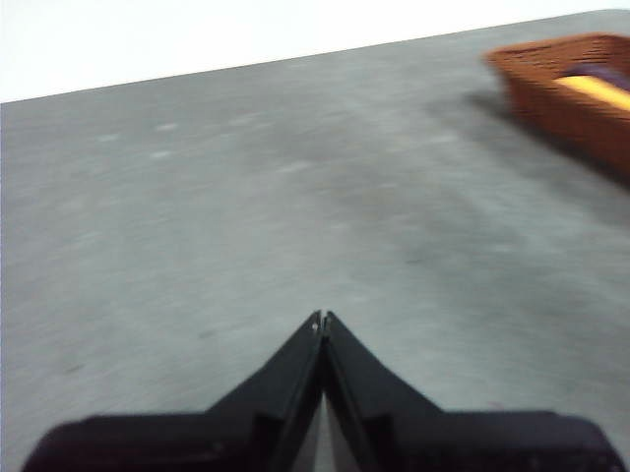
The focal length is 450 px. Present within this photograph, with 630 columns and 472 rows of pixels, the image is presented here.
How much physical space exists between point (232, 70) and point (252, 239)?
0.434m

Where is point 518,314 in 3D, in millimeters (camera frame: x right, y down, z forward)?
(115, 46, 264)

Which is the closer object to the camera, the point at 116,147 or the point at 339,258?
the point at 339,258

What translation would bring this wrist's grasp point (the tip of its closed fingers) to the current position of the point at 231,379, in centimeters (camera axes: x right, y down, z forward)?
(-4.8, 4.8, 10.3)

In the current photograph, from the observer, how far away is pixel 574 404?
0.216 m

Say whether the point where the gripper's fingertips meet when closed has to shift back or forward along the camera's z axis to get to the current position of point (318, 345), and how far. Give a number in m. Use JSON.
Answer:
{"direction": "back", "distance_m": 0.024}

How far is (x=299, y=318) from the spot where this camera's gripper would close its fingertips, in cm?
13.8

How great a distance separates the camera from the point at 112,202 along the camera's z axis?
0.389 metres

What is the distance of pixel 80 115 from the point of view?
556 mm

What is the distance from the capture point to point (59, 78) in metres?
0.616

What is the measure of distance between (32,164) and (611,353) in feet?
1.680

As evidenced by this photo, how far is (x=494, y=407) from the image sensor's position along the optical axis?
217 millimetres

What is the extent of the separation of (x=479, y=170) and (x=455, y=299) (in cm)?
17.3

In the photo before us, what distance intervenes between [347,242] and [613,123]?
240 mm

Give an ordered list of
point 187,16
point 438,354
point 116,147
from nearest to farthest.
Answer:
point 438,354 → point 116,147 → point 187,16

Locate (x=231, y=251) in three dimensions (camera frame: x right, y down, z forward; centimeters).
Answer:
(-6.6, 1.1, 32.6)

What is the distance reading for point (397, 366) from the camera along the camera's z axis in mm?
238

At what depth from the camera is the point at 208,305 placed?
28.1 centimetres

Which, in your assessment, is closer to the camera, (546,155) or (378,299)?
(378,299)

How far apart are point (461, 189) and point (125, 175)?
0.310m

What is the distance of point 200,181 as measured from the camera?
41.3 centimetres

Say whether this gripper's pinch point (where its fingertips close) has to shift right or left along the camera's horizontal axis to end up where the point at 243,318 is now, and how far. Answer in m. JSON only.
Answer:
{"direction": "left", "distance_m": 0.048}

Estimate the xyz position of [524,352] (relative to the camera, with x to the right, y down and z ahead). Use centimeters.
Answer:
(10.9, 6.3, 24.2)

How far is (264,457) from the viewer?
61mm

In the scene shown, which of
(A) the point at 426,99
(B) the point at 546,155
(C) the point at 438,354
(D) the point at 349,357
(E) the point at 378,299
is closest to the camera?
(D) the point at 349,357

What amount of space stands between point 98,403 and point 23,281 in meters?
0.133

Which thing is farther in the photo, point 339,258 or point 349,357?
point 339,258
